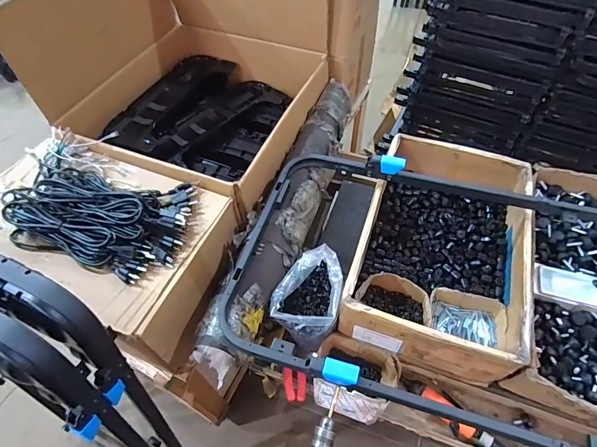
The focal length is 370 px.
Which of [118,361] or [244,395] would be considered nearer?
[118,361]

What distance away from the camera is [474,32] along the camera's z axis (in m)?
1.438

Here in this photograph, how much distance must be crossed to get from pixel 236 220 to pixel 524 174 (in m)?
0.705

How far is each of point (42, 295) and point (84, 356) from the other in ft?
0.412

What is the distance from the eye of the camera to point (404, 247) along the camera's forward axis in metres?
0.975

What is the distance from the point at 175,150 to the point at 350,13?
61.1 centimetres

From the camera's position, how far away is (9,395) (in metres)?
1.449

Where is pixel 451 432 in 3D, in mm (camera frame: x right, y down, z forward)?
(314, 431, 760)

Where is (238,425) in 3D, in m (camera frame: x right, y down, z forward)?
(-0.215, 0.726, 1.325)

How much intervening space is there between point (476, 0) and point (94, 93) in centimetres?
134.9

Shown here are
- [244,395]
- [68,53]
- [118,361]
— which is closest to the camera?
[118,361]

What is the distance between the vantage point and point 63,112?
3.072 feet

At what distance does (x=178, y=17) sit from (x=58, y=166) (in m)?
0.636

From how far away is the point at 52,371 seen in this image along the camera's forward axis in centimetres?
54.7

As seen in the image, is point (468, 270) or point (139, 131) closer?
point (468, 270)

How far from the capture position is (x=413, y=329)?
687mm

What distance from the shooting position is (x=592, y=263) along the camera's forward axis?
0.888 meters

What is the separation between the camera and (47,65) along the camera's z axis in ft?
2.817

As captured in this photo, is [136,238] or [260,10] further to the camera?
[260,10]

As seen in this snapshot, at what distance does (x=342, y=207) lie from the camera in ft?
3.641

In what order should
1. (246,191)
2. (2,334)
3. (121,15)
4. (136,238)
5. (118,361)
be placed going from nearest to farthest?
(2,334)
(118,361)
(136,238)
(246,191)
(121,15)

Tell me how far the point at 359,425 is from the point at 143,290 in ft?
3.271

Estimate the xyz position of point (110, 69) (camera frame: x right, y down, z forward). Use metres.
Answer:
(-0.526, -0.431, 1.033)
